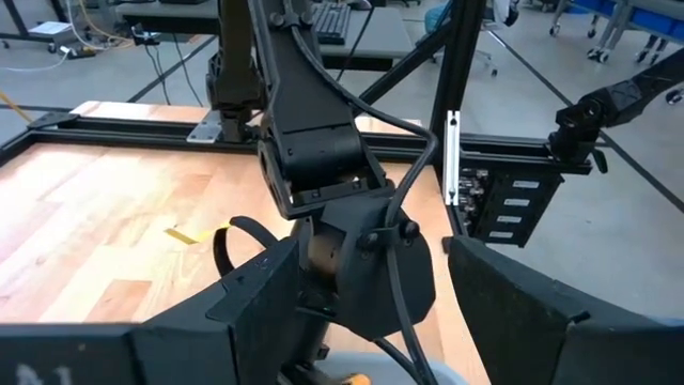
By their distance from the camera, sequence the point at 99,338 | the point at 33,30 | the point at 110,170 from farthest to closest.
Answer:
1. the point at 33,30
2. the point at 110,170
3. the point at 99,338

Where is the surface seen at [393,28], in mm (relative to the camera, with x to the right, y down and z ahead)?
(156, -537, 1102)

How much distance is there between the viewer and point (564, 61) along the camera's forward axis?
3.642 meters

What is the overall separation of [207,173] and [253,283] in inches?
21.47

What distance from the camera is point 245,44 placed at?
18.70 inches

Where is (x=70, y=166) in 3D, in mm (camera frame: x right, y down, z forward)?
(-459, -50, 572)

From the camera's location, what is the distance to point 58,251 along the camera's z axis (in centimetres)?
43.0

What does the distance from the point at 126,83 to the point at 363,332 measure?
3.547 metres

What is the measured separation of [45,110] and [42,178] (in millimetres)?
2723

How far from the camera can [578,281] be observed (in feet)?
4.700

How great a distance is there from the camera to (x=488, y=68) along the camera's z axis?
11.520ft

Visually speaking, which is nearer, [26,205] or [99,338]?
[99,338]

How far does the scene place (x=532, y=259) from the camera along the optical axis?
5.001 ft

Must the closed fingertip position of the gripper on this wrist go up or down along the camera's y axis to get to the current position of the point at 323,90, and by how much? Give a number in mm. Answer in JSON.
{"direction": "up", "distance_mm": 94}

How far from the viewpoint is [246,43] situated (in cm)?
47.4

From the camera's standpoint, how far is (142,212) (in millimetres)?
494

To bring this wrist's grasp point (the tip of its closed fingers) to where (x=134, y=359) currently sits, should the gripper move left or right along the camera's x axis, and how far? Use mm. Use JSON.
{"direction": "left", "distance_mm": 32}

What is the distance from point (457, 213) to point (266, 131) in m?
0.364

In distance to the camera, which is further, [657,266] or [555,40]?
[555,40]

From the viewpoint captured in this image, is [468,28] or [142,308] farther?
[468,28]

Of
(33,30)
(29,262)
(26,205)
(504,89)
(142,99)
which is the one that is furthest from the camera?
(33,30)

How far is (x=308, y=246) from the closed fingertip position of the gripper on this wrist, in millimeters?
109

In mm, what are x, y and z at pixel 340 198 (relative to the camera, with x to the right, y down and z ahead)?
(-3, 1, 220)

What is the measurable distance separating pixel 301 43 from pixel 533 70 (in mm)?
3922

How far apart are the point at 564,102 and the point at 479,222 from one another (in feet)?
9.317

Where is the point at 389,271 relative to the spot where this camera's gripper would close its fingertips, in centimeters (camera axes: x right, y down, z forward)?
(1.4, 2.2, 8.0)

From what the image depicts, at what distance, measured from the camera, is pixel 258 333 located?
69 mm
